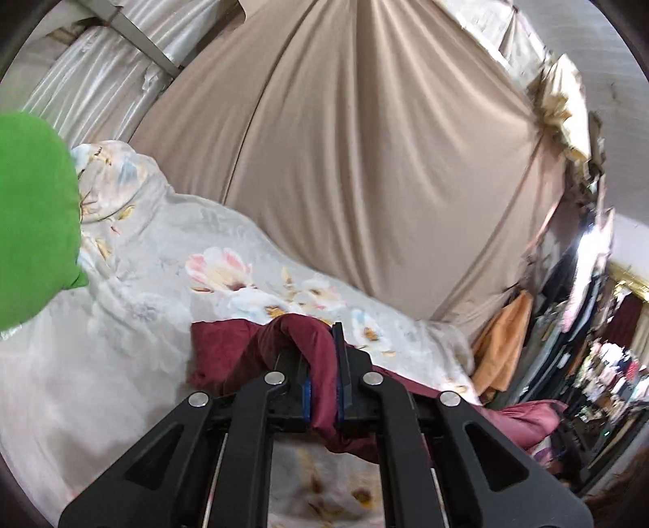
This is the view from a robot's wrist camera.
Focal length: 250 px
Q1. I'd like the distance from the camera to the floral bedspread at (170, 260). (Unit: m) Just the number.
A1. 0.562

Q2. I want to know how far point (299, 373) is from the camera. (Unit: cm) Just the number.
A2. 8.1

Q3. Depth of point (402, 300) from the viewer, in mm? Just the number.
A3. 1067

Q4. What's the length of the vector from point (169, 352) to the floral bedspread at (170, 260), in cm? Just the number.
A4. 28.8

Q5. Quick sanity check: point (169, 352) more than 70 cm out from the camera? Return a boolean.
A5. false

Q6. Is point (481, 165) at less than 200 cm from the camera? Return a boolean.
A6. true

